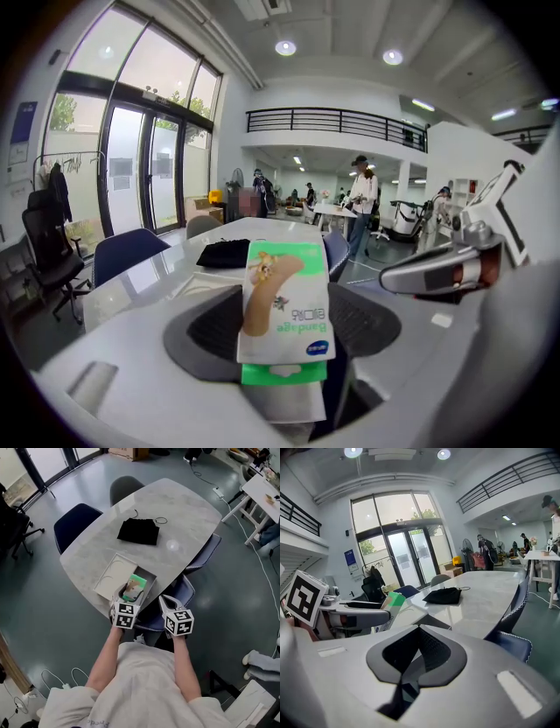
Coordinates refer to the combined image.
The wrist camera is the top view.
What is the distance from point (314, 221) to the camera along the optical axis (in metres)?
2.216

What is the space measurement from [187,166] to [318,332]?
350.7 centimetres

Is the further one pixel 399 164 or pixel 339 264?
pixel 399 164

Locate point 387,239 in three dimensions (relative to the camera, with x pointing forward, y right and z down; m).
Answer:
(3.033, 2.846, 0.464)

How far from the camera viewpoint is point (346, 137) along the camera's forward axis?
10.194ft

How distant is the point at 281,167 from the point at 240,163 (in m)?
2.073

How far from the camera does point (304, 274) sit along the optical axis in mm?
99

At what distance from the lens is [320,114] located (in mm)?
3144

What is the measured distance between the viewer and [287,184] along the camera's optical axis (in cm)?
555.2

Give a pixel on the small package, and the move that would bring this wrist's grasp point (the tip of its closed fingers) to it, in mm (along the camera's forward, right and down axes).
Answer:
(286, 301), offset (-23, -5, 3)

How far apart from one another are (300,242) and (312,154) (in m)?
4.535

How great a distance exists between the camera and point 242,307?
0.083 m

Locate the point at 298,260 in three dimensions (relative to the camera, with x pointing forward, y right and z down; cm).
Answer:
(10.5, 1.3, 3.0)

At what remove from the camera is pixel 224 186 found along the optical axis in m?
3.426

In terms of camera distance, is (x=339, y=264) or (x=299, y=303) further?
(x=339, y=264)

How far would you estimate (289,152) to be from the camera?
4321 millimetres

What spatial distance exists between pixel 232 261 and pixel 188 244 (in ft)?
0.972

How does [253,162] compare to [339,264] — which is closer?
[339,264]
